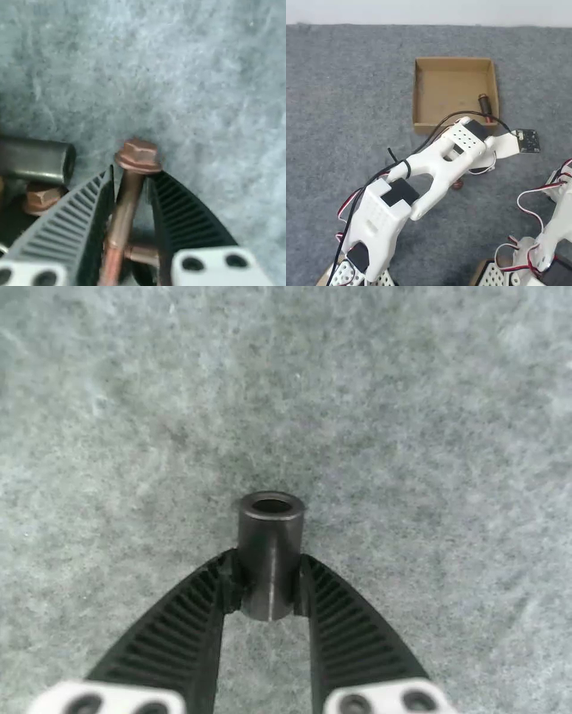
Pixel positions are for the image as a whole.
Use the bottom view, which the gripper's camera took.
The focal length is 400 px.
Depth reading at the dark sleeve near 268,545 in centimetres? Use a full sentence.
=> The distance between the lens and the dark sleeve near 268,545 is 11.4 cm.
I need the width of the dark sleeve near 268,545. Use centimetres. Use a full sentence.
=> To fit around the dark sleeve near 268,545, the fingers should spread 1.8 cm.
what length is the dark sleeve near 268,545
Use centimetres. Use a full sentence.
=> In real life, the dark sleeve near 268,545 is about 4.1 cm long.
